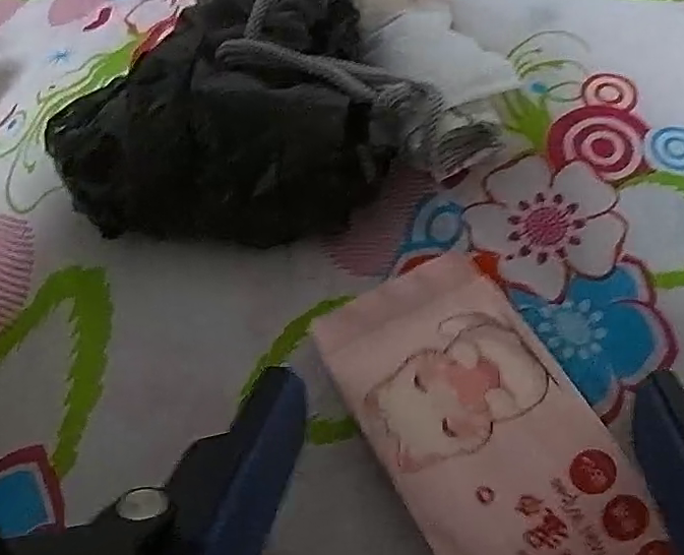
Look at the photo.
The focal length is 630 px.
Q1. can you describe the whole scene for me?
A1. a pink packet with a sleepy cartoon animal and red circles lies on white fabric printed with colorful flowers, swirls and rings. behind it is a crumpled black bundle with a grey cord, next to something white. the dark blue and black jaws of a gripper come in on either side of the packet.

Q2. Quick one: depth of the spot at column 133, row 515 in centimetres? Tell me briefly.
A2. Around 8.2 centimetres.

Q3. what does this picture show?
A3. a gripper reaching toward a pink packet with a cartoon animal on it, lying on flowery fabric near a crumpled black bundle.

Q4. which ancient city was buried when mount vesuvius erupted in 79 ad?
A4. pompeii was buried by the eruption, along with nearby herculaneum.

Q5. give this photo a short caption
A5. gripper around a pink packet on floral fabric

